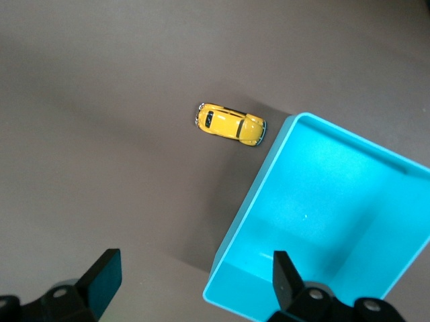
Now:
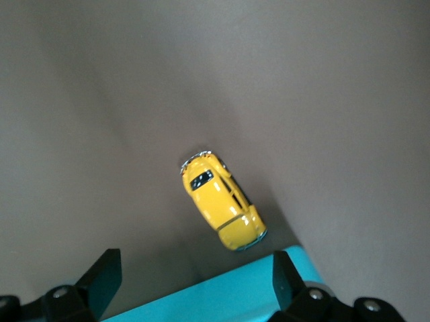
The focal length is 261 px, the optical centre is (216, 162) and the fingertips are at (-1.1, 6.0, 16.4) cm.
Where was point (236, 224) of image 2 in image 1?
[246, 128]
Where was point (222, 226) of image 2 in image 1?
[238, 134]
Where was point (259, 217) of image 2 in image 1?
[255, 116]
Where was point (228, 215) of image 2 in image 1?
[236, 126]
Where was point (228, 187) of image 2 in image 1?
[225, 111]
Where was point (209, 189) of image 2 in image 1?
[218, 121]
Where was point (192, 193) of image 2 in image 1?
[211, 130]
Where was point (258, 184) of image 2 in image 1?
[241, 100]
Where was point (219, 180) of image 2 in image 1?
[218, 112]
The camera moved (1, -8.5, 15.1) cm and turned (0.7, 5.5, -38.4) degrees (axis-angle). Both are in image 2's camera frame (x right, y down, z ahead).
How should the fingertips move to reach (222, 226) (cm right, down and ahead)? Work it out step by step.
Same point in image 1: (238, 134)
Lens distortion: small
With the camera's turn undone = (238, 134) rotated by (-0.7, -5.5, 38.4) degrees = (226, 149)
Parallax in y = 149 − 226 = -77 px
Pixels from centre = 149 − 162 = -13 px
Depth = (focal length × move down − pixels from centre × move ahead) ÷ parallax = (261 × (-8.5) − (-13) × 15.1) ÷ (-77) = (-2218.5 − (-196.3)) ÷ (-77) = -2022.2 ÷ (-77) = 26.3 cm
Right of the camera = (x − centre x) × depth ÷ focal length = (222 − 216) × 26.3 ÷ 261 = 0.6 cm
Down from the camera = (y − centre y) × depth ÷ focal length = (226 − 162) × 26.3 ÷ 261 = 6.4 cm
From the fingertips = (right, down, depth) − fingertips = (0.6, 6.4, 26.3) − (-1.1, 6.0, 16.4) = (1.7, 0.4, 9.9) cm
Between the fingers? no
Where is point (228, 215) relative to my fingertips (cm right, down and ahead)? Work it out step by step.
Same point in image 1: (236, 126)
Lens distortion: small
With the camera's turn undone = (236, 126) rotated by (-0.7, -5.5, 38.4) degrees = (230, 141)
Parallax in y = 141 − 215 = -74 px
Pixels from centre = 141 − 162 = -21 px
Depth = (focal length × move down − pixels from centre × move ahead) ÷ parallax = (261 × (-8.5) − (-21) × 15.1) ÷ (-74) = (-2218.5 − (-317.1)) ÷ (-74) = -1901.4 ÷ (-74) = 25.7 cm
Right of the camera = (x − centre x) × depth ÷ focal length = (228 − 216) × 25.7 ÷ 261 = 1.2 cm
Down from the camera = (y − centre y) × depth ÷ focal length = (215 − 162) × 25.7 ÷ 261 = 5.2 cm
From the fingertips = (right, down, depth) − fingertips = (1.2, 5.2, 25.7) − (-1.1, 6.0, 16.4) = (2.3, -0.8, 9.3) cm
Between the fingers? no
